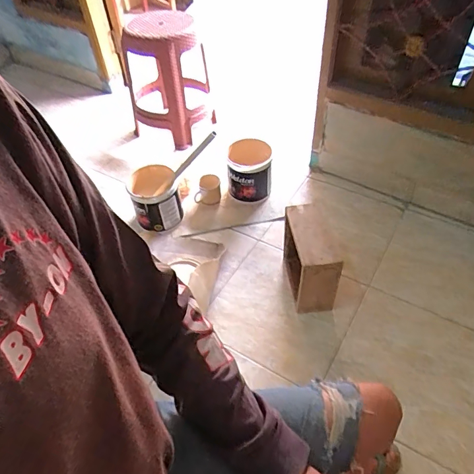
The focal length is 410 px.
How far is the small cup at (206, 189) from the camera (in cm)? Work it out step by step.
Edge pixels: (208, 174), (208, 205)
Actual size ≈ 11.8 cm
Size in the image = 205 - 174 = 31 px
Depth = focal length * actual size / size in the image = 410 * 11.8 / 31 = 156.1 cm
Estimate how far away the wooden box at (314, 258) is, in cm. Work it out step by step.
Edge pixels: (307, 204), (319, 311)
Actual size ≈ 32.3 cm
Size in the image = sqrt((319 - 307)^2 + (311 - 204)^2) = 108 px
Depth = focal length * actual size / size in the image = 410 * 32.3 / 108 = 122.6 cm
